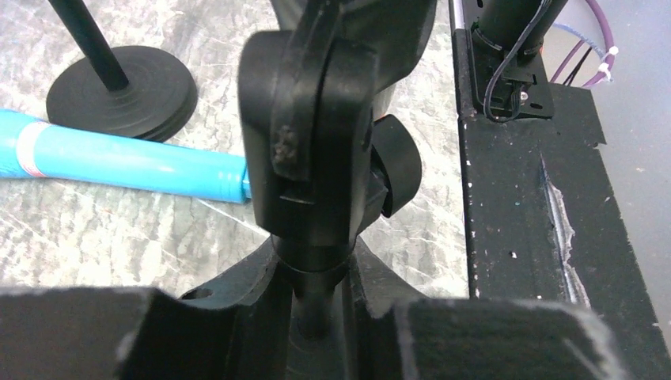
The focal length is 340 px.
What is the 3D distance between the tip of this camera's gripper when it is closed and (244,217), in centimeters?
10.5

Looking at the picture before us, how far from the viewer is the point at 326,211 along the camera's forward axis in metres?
0.071

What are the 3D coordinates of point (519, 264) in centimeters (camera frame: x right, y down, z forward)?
(12.6, 4.9, 23.1)

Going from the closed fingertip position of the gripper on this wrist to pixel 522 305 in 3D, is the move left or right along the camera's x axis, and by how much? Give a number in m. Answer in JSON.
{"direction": "right", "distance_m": 0.025}

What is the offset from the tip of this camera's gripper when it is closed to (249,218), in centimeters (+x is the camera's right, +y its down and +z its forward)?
(-5.3, 0.1, 8.8)

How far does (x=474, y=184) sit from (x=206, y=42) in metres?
0.275

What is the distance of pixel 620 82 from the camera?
1.083 ft

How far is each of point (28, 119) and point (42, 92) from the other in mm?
83

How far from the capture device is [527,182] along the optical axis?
0.871ft

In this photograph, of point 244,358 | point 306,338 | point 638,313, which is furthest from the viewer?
point 638,313

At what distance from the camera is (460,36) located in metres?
0.350

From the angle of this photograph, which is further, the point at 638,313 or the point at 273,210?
the point at 638,313

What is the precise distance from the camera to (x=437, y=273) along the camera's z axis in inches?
8.92

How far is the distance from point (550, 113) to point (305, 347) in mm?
278

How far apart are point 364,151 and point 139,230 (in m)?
0.215

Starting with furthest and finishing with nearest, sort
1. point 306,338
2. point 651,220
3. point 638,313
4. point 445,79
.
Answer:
point 445,79 → point 651,220 → point 638,313 → point 306,338

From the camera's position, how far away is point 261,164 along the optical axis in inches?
2.55

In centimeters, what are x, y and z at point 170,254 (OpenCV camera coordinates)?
(-10.7, 4.0, 22.1)

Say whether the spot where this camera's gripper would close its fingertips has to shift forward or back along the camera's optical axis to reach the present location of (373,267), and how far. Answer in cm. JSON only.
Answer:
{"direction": "back", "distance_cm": 5.4}

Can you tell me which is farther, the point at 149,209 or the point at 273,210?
the point at 149,209

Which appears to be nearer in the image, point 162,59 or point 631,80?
point 162,59

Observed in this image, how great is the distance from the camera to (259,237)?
23.1 centimetres

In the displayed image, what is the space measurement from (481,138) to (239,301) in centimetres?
26.7

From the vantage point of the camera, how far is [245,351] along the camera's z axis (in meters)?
0.064

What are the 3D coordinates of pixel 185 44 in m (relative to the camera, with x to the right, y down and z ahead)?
(-0.141, -0.140, 0.322)

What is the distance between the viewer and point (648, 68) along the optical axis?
0.343 meters

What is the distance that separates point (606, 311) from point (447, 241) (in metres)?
0.106
